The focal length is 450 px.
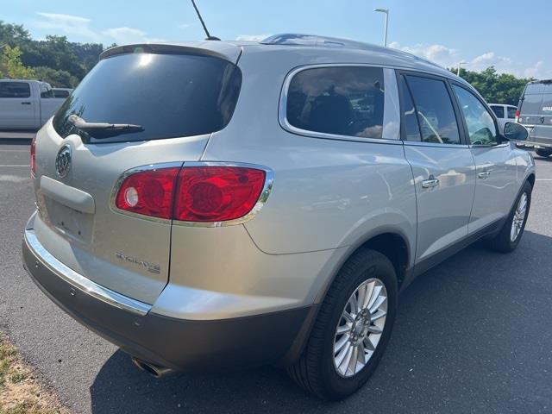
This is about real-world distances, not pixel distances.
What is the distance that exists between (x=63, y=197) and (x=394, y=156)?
1760 millimetres

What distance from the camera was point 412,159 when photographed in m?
2.71

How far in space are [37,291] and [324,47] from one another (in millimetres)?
2870

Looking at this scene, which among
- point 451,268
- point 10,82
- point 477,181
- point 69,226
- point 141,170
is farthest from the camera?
point 10,82

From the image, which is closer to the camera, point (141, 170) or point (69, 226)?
point (141, 170)

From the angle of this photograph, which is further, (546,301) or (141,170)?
(546,301)

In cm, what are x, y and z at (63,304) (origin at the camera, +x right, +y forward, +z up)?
(-104, 221, -48)

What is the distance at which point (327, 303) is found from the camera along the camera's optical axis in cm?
218

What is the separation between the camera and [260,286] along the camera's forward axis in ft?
6.17

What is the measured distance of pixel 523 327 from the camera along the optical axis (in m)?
3.32

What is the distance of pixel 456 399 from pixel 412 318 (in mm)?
936

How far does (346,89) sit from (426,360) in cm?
175

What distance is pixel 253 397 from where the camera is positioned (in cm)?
246

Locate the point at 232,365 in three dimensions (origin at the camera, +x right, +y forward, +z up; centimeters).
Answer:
(-19, 195, -68)

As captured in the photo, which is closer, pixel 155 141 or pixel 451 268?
pixel 155 141

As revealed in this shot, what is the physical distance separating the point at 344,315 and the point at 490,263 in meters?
2.86

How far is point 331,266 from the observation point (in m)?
2.12

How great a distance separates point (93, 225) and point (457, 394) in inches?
84.2

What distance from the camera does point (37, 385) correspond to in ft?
8.12

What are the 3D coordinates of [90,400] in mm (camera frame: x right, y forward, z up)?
(-976, 2383, -1021)

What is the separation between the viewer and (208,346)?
1.83m

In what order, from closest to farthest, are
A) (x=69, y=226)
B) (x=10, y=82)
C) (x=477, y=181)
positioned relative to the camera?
(x=69, y=226)
(x=477, y=181)
(x=10, y=82)

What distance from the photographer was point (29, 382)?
8.17 ft
